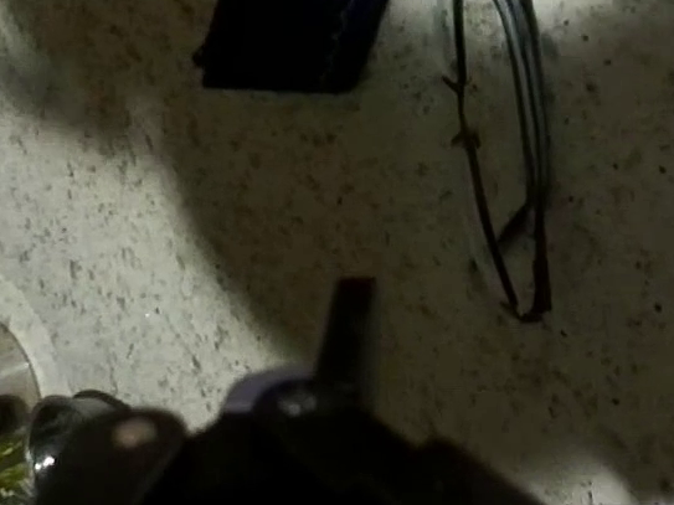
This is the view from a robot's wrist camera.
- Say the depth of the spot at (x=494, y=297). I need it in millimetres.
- roughly 317 millimeters
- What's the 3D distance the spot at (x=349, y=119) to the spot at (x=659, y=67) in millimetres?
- roughly 130 millimeters
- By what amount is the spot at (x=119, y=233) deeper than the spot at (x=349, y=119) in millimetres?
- roughly 149 millimeters
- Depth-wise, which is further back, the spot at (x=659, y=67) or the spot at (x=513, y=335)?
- the spot at (x=513, y=335)
